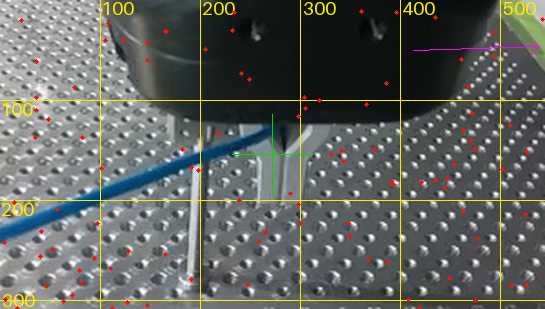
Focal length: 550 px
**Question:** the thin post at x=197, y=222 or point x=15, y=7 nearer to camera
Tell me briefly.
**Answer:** The thin post at x=197, y=222 is in front.

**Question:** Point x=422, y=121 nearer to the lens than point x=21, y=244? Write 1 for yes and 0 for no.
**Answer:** 0

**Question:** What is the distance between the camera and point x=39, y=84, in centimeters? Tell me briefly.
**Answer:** Approximately 43.4 centimeters.

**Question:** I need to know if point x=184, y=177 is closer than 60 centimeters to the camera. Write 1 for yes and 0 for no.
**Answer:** 1

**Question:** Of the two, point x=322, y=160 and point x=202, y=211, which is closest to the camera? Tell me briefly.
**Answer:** The closer one is point x=202, y=211.

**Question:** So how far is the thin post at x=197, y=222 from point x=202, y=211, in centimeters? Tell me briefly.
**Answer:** It comes to 0.8 centimeters.

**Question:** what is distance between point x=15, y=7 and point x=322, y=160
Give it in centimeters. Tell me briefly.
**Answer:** I get 34.4 centimeters.

